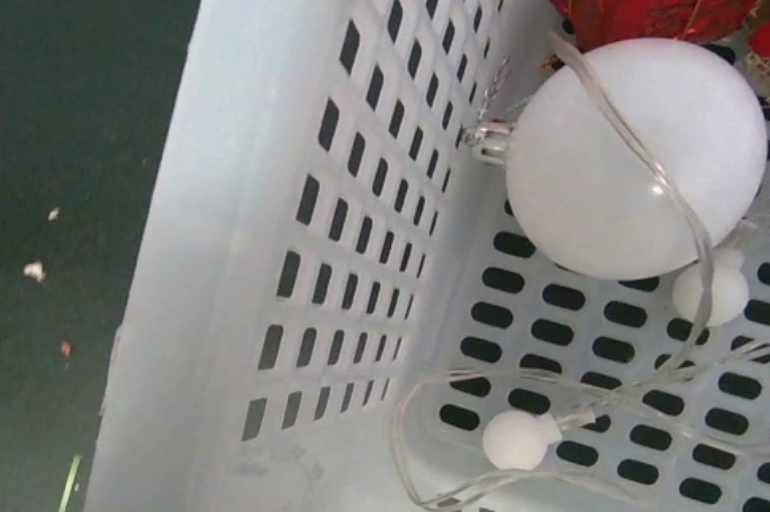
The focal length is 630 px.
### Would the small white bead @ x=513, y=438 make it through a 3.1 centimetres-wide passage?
yes

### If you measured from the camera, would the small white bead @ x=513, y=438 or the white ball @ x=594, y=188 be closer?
the white ball

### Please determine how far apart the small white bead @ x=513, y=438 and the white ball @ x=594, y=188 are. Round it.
approximately 0.07 metres

